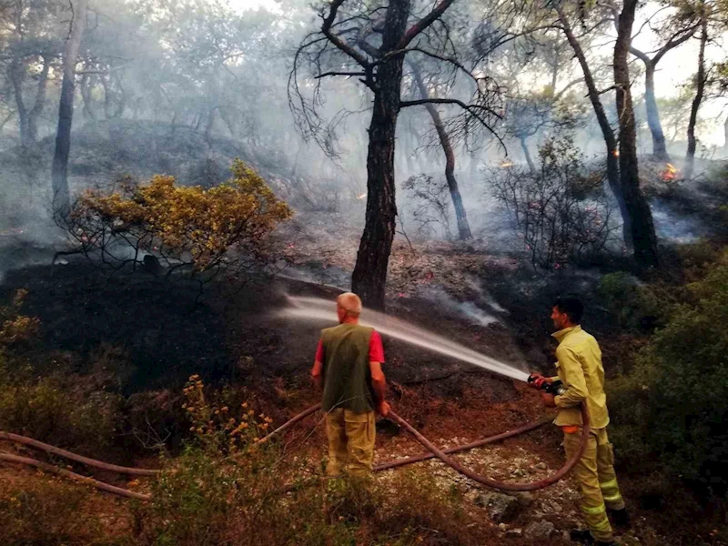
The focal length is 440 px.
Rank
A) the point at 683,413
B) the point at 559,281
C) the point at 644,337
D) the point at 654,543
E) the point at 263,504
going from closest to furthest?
the point at 263,504 < the point at 654,543 < the point at 683,413 < the point at 644,337 < the point at 559,281

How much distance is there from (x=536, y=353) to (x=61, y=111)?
51.4 feet

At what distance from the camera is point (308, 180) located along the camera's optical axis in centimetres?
2611

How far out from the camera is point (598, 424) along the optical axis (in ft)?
12.4

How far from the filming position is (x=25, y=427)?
456 centimetres

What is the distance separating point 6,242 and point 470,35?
2110 cm

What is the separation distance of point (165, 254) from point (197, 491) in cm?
706

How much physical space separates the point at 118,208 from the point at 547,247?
9182mm

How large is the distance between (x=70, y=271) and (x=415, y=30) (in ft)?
25.6

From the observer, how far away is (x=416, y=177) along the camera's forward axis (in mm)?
17047

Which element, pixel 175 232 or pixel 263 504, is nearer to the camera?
pixel 263 504

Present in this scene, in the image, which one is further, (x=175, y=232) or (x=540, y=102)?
(x=540, y=102)

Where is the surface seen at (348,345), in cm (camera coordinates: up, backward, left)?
(-63, -383, 14)

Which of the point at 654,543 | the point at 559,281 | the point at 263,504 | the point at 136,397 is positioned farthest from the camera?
the point at 559,281

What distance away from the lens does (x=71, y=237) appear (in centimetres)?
1180

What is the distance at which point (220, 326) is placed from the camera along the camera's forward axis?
7.21 metres

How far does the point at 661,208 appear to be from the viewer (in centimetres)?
1240

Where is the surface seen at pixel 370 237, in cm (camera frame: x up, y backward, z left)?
(58, -729, -11)

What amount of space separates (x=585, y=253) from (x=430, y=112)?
5705 millimetres

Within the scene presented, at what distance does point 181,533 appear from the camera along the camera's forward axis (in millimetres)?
2580

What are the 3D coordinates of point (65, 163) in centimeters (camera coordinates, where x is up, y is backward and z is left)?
(348, -1400, 947)

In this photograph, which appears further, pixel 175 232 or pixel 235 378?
pixel 175 232

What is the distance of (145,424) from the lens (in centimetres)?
525
